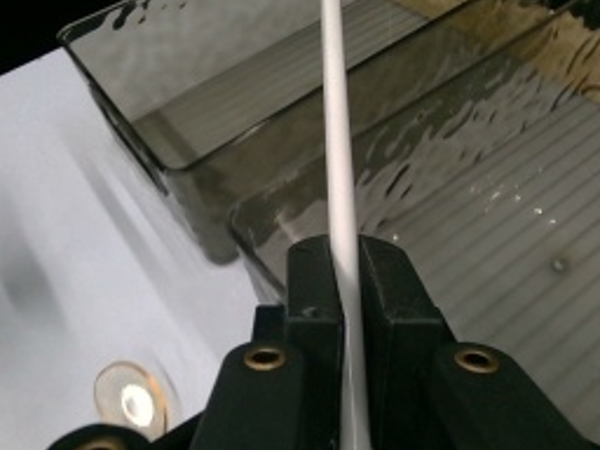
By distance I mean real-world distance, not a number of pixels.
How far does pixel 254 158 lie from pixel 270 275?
7.1 centimetres

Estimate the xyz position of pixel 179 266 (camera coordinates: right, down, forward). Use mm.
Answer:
(-67, 23, 280)

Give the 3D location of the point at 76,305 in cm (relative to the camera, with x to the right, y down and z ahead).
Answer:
(-12.2, 4.4, 27.3)

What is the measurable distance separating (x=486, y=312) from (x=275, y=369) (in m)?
0.198

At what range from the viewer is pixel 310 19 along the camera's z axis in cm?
40.0

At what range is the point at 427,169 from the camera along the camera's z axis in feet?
0.885

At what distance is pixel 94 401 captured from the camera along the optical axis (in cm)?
23.7

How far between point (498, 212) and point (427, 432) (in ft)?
0.736

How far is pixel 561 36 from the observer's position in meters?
0.266

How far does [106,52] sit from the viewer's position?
0.319 metres

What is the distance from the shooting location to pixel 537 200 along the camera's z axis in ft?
0.900

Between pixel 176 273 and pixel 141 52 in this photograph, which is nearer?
pixel 176 273

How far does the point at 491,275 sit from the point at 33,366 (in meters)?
0.234

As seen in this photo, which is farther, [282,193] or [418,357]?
[282,193]

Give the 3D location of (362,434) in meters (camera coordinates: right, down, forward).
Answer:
(0.010, 0.033, 0.078)

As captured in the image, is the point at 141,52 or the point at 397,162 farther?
the point at 141,52

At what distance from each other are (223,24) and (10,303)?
22.8cm

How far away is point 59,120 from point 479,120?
0.292 meters

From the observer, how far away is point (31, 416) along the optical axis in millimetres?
237

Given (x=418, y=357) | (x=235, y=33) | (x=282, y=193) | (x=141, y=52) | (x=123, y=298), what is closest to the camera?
(x=418, y=357)

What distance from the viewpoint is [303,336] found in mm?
71

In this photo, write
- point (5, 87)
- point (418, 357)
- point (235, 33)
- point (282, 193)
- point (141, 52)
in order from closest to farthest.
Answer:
1. point (418, 357)
2. point (282, 193)
3. point (141, 52)
4. point (235, 33)
5. point (5, 87)

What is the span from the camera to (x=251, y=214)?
0.659ft
